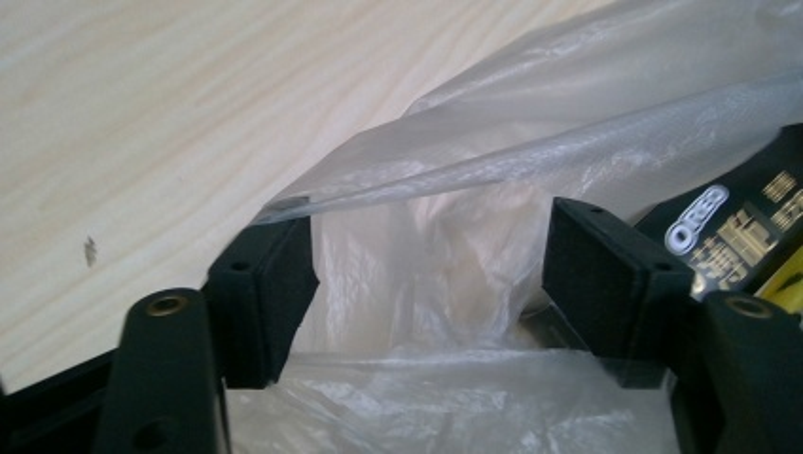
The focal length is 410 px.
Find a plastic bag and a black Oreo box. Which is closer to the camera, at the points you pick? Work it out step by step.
Plastic bag: pixel (631, 99), depth ≈ 25.5 cm
Black Oreo box: pixel (728, 226), depth ≈ 18.1 cm
Comparison: 18.1 < 25.5
Closer to the camera: black Oreo box
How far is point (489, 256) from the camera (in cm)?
22.3
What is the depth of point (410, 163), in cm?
23.6
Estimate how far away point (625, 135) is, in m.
0.228
